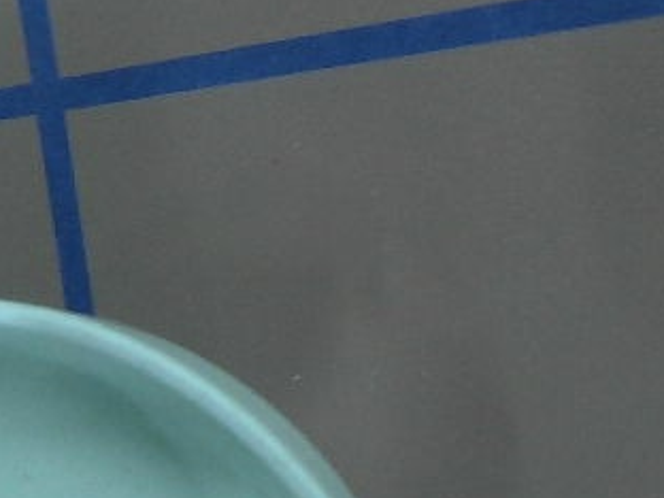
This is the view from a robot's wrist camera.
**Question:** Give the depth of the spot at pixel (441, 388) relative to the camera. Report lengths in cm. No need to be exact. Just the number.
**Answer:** 27

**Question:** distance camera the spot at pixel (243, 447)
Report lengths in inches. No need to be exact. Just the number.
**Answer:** 7

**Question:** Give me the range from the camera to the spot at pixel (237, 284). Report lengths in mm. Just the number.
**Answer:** 288

